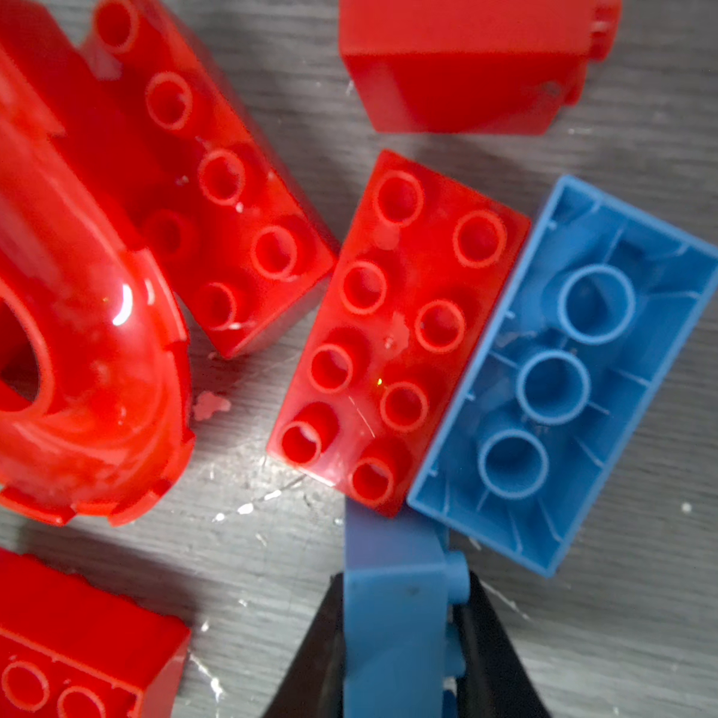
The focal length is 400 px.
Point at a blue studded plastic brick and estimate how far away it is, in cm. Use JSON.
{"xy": [612, 285], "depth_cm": 7.1}
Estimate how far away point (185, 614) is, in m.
0.119
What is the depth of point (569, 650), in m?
0.105
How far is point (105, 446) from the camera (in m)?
0.095
